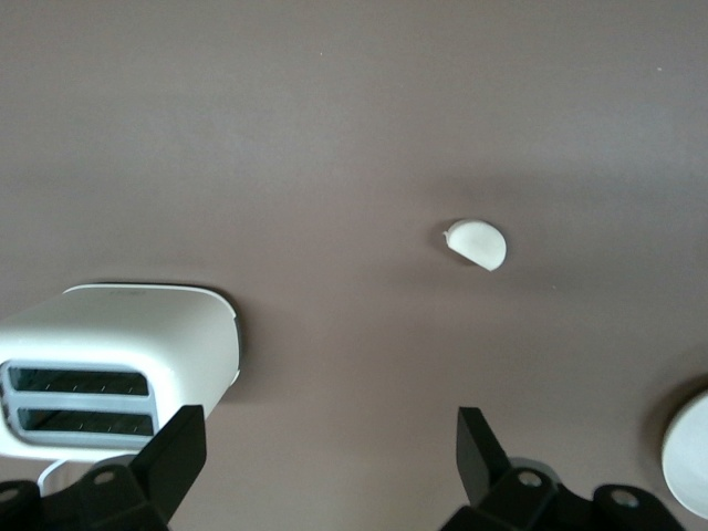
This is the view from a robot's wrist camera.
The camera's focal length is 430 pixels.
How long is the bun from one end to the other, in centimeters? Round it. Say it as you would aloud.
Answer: Seven centimetres.
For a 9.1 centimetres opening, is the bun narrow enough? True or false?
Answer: True.
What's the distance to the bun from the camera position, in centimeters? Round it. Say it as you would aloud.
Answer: Forty-five centimetres.
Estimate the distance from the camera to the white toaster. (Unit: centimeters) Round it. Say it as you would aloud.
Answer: Thirty-seven centimetres.
